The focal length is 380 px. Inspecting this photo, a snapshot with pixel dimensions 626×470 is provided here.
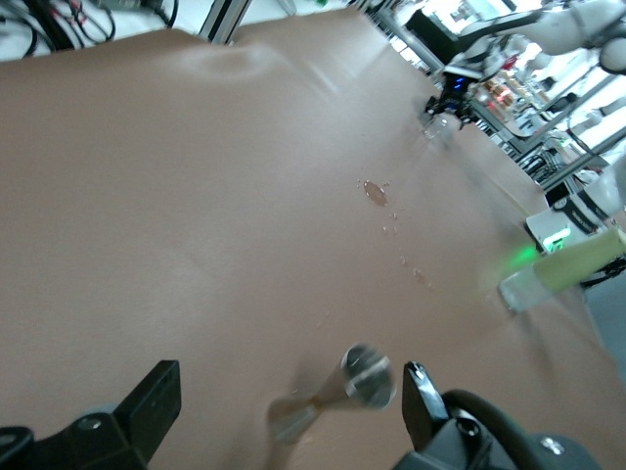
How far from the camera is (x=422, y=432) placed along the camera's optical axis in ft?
0.41

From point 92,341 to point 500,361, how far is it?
0.61m

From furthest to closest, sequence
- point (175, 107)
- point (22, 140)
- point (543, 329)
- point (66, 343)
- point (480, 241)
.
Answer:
point (480, 241), point (543, 329), point (175, 107), point (22, 140), point (66, 343)

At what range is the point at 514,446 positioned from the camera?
0.10 metres

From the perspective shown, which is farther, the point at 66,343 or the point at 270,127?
the point at 270,127

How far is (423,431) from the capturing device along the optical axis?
12.3 cm

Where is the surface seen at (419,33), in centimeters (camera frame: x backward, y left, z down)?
(-215.8, -59.1, -117.7)

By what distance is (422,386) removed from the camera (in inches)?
5.06

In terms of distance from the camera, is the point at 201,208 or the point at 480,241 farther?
the point at 480,241

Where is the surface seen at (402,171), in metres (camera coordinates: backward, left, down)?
(-0.861, -0.196, -0.153)

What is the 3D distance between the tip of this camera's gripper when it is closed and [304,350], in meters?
0.25

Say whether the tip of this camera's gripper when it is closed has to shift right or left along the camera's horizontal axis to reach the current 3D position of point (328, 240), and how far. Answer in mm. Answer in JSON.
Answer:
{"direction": "right", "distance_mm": 28}

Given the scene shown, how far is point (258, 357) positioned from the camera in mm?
366

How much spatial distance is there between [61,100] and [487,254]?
33.21 inches

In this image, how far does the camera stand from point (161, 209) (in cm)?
39.9

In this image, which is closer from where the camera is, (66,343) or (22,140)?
(66,343)

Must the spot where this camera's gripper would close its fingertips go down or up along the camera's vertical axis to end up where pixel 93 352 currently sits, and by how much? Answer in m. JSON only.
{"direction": "down", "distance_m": 0.024}

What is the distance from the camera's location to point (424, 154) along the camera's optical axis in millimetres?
1028

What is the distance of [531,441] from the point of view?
0.317ft

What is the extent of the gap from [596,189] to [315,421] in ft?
3.73

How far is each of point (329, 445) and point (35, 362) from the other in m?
0.25

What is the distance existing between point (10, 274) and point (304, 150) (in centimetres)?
46.2

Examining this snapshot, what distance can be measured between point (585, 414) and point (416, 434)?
2.576ft

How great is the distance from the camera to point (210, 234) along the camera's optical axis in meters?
0.42

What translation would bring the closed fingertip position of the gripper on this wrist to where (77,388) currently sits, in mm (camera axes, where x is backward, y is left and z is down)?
(-102, 158, 43)

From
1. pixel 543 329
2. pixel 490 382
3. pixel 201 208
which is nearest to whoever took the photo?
pixel 201 208

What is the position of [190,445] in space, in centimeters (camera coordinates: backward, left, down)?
(-28.7, 9.6, 15.7)
